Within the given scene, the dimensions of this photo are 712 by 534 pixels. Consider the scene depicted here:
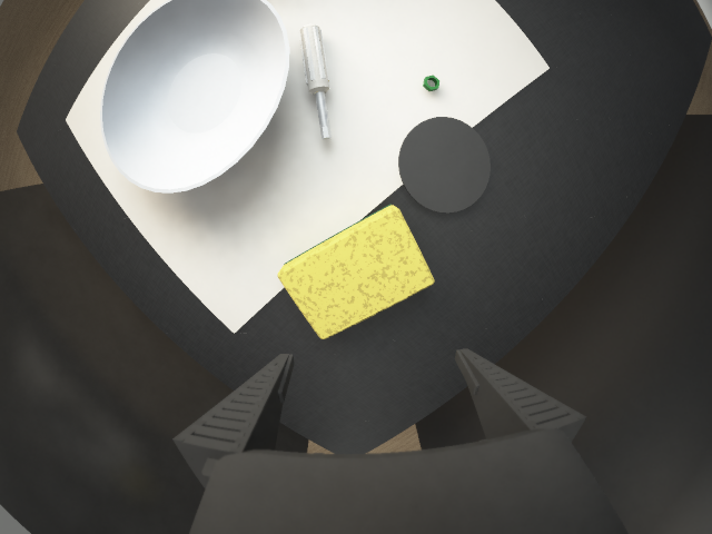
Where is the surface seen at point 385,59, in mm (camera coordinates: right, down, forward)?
(26, -180, 204)

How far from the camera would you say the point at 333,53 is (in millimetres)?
202

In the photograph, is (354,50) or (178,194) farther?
(178,194)

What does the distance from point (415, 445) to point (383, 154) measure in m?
1.856

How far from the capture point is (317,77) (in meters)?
0.193

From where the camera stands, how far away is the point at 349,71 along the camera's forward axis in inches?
8.17

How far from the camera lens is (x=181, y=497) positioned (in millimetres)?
232

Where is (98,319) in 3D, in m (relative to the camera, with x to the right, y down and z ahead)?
(-0.397, 0.081, 0.314)

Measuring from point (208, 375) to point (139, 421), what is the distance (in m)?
0.169

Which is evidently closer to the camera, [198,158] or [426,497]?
[426,497]

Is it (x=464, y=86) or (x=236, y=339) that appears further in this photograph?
(x=236, y=339)

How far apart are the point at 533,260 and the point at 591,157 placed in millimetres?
143

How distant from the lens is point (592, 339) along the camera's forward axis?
0.402 m

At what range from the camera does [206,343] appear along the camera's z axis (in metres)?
0.286

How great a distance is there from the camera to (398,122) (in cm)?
22.3

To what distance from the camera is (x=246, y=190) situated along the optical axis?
237mm

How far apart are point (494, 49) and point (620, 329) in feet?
1.640
